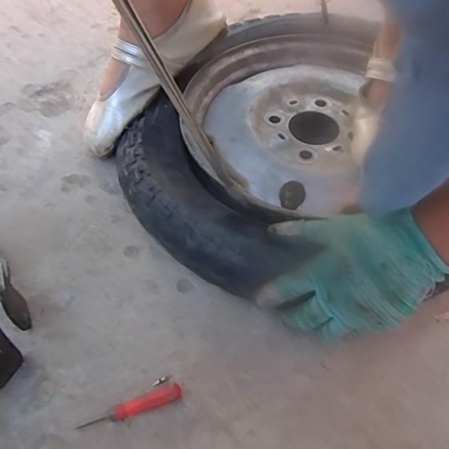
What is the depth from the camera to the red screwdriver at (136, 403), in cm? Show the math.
Opposite edges: (77, 429), (180, 385)
Physical size parallel to the image plane: about 9.8 cm
Apparent size = sqrt((180 - 77)^2 + (429 - 385)^2) = 112 px
Focal length: about 420 px
Depth = focal length * physical size / apparent size = 420 * 9.8 / 112 = 36.8 cm
